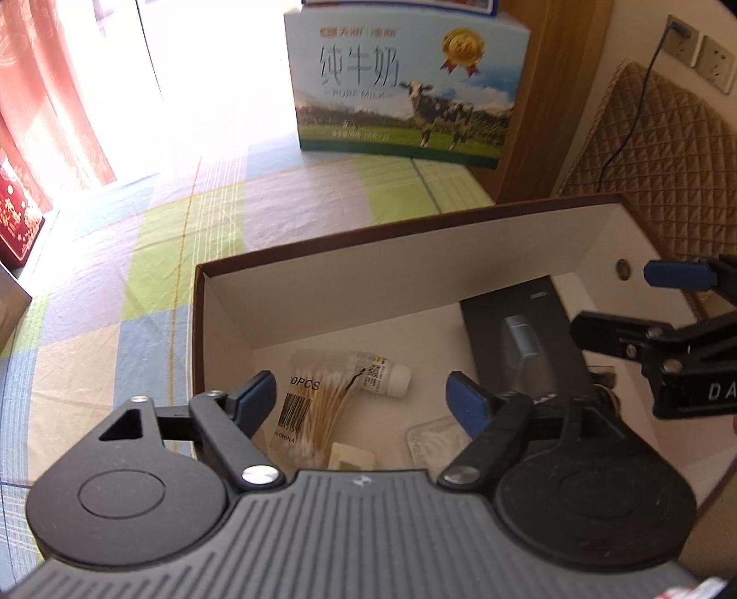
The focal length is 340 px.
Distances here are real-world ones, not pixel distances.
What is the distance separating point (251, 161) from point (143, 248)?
0.184 meters

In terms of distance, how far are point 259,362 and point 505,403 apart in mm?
214

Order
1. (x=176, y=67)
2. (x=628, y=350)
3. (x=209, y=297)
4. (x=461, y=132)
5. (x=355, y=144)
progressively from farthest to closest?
(x=176, y=67), (x=355, y=144), (x=461, y=132), (x=209, y=297), (x=628, y=350)

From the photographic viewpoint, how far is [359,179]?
395mm

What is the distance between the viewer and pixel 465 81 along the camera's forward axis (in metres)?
0.313

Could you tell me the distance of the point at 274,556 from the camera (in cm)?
3.9

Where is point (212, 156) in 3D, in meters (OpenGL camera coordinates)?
(-0.215, 0.197, -0.437)

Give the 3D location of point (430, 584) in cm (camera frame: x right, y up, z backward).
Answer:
(1.0, -4.1, -3.5)

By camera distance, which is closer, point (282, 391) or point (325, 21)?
point (282, 391)

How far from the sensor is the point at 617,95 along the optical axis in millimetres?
429

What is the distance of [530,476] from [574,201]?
0.228 metres

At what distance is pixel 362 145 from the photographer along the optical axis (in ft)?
1.349

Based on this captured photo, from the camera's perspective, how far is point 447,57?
295 mm

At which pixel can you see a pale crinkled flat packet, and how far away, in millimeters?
(435, 442), 208 millimeters

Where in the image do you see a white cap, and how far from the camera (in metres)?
(397, 380), 0.235 metres

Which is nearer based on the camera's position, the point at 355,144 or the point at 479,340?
the point at 479,340

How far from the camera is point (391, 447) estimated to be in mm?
229

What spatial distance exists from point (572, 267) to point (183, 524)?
0.360 meters

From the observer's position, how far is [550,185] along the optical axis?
0.763 metres
